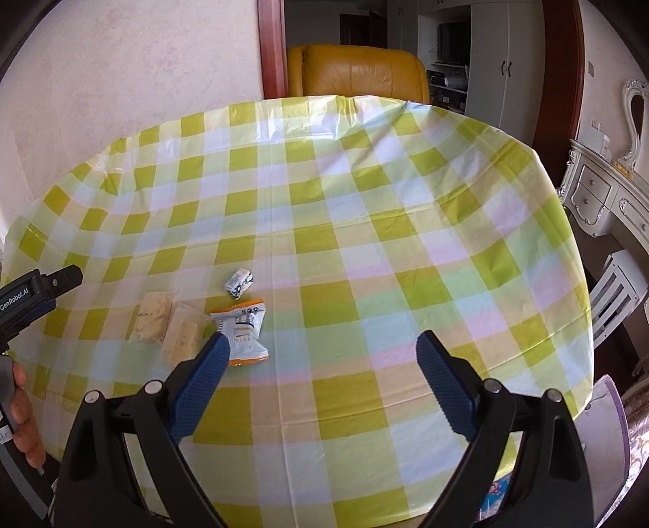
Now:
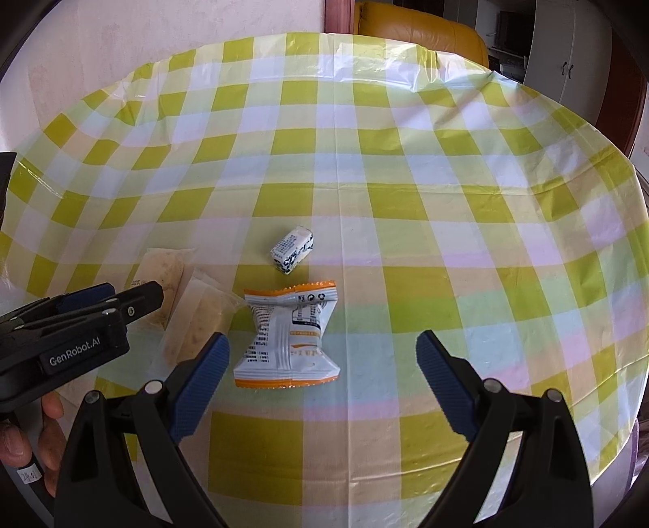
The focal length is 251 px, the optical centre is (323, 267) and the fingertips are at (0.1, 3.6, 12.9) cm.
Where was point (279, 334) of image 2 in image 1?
[228, 331]
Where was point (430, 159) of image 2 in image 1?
[346, 198]
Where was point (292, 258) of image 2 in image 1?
[237, 288]
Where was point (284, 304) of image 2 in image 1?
[233, 316]
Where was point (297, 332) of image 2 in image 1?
[238, 328]
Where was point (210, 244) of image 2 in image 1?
[187, 286]
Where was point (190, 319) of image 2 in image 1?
[178, 332]
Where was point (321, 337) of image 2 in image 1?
[258, 334]
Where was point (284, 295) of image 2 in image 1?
[233, 310]
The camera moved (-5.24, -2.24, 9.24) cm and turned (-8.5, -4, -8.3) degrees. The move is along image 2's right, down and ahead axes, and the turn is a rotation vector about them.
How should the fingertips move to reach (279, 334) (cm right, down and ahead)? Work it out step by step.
Same point in image 1: (228, 331)
Lens distortion: small
With the camera's turn undone = (228, 331) rotated by (8.5, 4, 8.3) degrees = (244, 279)
Disparity in y = 279 - 334 = -55 px
Pixels from centre = 279 - 267 = 12 px
Depth = (focal length * move down - pixels from centre * move ahead) / disparity = (251 * (-2.24) - 12 * 9.24) / (-55) = (-562.24 - 110.88) / (-55) = -673.12 / (-55) = 12.2 cm
Right of the camera = (x - centre x) * depth / focal length = (279 - 323) * 12.2 / 251 = -2.1 cm
Down from the camera = (y - centre y) * depth / focal length = (334 - 267) * 12.2 / 251 = 3.3 cm
Offset = (right, down, depth) - fingertips = (-2.1, 3.3, 12.2) - (0.1, 3.6, 12.9) = (-2.2, -0.3, -0.7) cm
If I closed now, would that point be between the fingertips? maybe
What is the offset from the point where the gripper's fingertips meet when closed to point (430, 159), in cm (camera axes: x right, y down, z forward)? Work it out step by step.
Same point in image 1: (346, 198)
Lens distortion: too large to triangulate
Estimated depth: about 27.2 cm
Right of the camera: about 13.4 cm
Down from the camera: about -13.5 cm
Offset = (right, down, depth) - fingertips = (13.4, -13.5, 27.2) - (0.1, 3.6, 12.9) = (13.3, -17.1, 14.3) cm
If I closed now, would that point be between the fingertips? no
